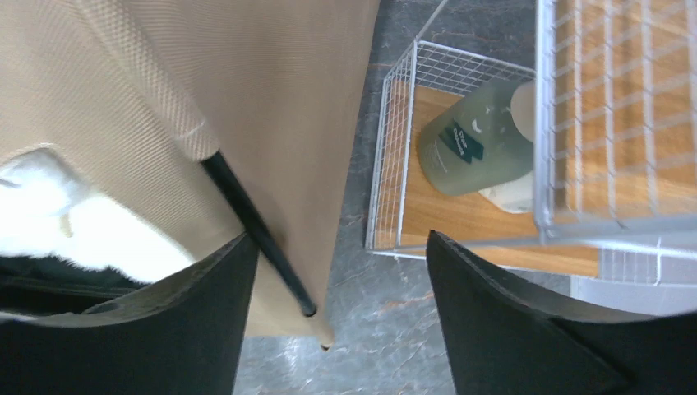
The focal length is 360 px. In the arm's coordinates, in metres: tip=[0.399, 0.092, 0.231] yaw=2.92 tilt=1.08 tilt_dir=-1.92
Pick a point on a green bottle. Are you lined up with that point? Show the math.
Green bottle: pixel (477, 141)
Where the gripper would land, going straight down: (294, 254)
Offset right in the picture ≈ 0.136 m
Offset up in the picture ≈ 0.088 m
Picture right, in the arm's axes = (cos(yaw), sin(yaw)) = (cos(2.92), sin(2.92)) = (-0.976, 0.220)
Picture up, in the arm's axes = (-sin(yaw), cos(yaw)) = (-0.220, -0.976)
Move = offset right * picture right + offset up * picture up = 0.136 * (-0.976, 0.220) + 0.088 * (-0.220, -0.976) = (-0.152, -0.056) m
Goal = tip + move = (0.399, 0.092) + (-0.152, -0.056) = (0.247, 0.036) m
Length of the move = sqrt((-0.152)^2 + (-0.056)^2) = 0.162 m
Lined up (within 0.02 m)? 0.162 >= 0.02, so no
